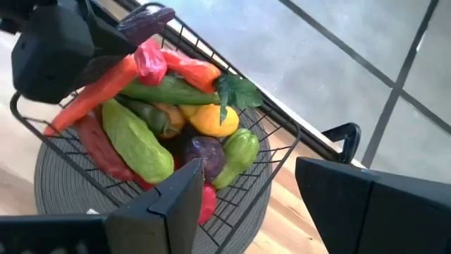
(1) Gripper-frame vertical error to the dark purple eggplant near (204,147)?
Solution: down 7.9 cm
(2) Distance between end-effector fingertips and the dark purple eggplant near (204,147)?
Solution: 20.7 cm
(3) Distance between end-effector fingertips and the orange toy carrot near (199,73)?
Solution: 22.9 cm
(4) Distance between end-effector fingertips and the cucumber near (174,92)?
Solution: 24.9 cm
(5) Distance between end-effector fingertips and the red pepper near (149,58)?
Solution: 24.4 cm
